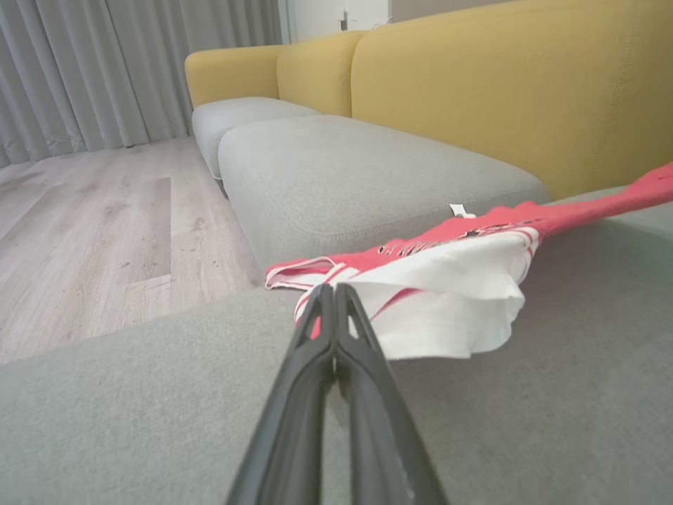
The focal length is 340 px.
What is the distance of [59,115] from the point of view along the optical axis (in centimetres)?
274.9

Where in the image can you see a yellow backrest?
(513, 92)

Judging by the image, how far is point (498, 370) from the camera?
227 mm

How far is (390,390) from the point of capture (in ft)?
0.220

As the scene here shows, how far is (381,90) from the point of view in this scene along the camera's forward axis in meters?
1.299

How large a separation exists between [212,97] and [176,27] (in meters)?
0.962

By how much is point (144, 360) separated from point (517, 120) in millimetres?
863

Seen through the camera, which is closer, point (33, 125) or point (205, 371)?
point (205, 371)

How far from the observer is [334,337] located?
8.2cm

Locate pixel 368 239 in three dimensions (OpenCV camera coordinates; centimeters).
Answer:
(5.1, -2.0, 54.8)

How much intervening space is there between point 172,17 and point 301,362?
3.584m

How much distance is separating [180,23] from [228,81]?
0.967m

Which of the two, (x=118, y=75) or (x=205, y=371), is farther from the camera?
(x=118, y=75)

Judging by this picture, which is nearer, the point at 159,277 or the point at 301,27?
the point at 159,277

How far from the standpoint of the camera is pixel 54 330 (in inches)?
34.16

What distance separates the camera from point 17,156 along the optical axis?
107.08 inches

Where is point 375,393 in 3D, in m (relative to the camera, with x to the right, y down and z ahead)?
(0.008, 0.028, 0.067)

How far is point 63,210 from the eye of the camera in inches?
65.85
